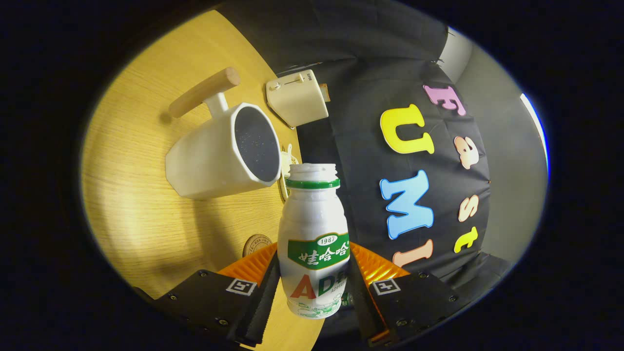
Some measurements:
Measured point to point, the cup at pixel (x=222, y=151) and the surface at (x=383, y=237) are 797 mm apart.
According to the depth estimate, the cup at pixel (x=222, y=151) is 84 mm from the camera.
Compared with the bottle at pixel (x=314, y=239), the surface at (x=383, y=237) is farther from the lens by 601 mm.
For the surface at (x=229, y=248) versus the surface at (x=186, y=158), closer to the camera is the surface at (x=186, y=158).
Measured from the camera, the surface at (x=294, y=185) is 99 mm away.
